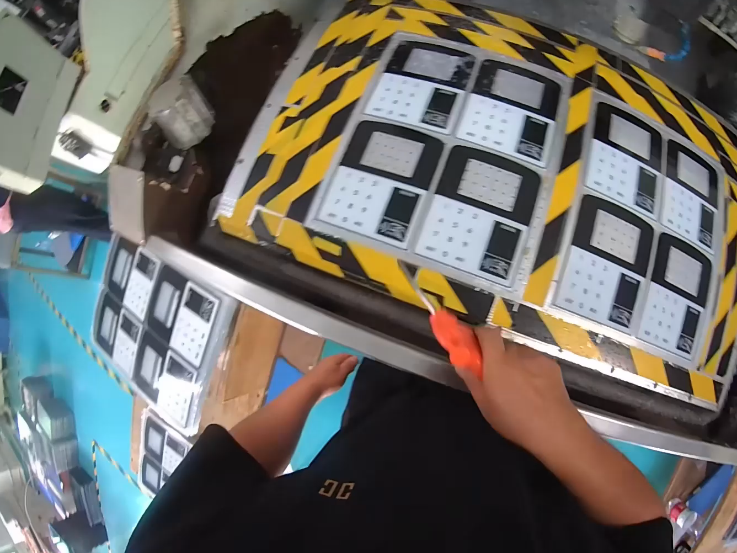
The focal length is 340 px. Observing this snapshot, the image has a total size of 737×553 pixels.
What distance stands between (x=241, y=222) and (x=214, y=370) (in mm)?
298

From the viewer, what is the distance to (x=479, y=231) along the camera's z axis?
45.7 centimetres

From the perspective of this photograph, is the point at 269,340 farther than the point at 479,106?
Yes

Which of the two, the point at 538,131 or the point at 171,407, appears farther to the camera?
the point at 171,407

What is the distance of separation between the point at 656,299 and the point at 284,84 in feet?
2.407

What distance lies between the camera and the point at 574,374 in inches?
16.58

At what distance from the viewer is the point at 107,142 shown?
804mm

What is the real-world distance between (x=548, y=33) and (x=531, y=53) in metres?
0.081

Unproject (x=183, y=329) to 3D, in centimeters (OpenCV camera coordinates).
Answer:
(-36.0, 10.2, 58.7)

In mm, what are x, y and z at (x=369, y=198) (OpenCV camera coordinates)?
(0, -115, 493)

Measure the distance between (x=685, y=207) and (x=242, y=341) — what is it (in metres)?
0.863

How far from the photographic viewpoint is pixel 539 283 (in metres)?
0.435

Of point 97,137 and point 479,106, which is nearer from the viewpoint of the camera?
point 479,106

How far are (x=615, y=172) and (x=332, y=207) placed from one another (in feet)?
1.497

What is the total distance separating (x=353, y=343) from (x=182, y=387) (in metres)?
0.415

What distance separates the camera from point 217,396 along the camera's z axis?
24.52 inches

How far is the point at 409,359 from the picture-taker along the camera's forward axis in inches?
16.07

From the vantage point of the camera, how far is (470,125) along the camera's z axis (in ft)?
1.554

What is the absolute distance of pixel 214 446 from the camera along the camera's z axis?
0.291m

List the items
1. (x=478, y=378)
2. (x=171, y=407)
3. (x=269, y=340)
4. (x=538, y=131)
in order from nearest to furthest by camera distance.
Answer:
(x=478, y=378) → (x=538, y=131) → (x=171, y=407) → (x=269, y=340)

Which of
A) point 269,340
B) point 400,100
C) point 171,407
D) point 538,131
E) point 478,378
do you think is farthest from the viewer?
point 269,340

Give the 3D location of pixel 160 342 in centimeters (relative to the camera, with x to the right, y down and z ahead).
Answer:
(-43.2, 13.6, 60.2)

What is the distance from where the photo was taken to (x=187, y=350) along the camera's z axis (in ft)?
1.924
